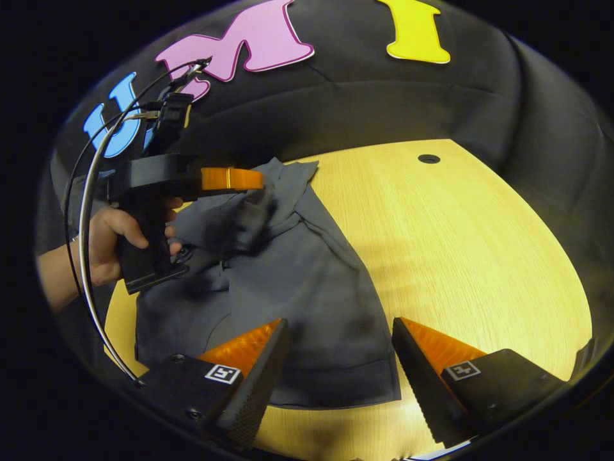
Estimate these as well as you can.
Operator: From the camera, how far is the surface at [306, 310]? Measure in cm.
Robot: Estimated at 23.1 cm.
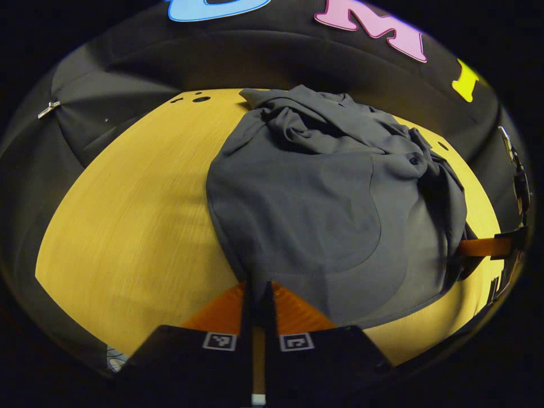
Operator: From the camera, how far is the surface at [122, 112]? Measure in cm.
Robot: Estimated at 39.1 cm.
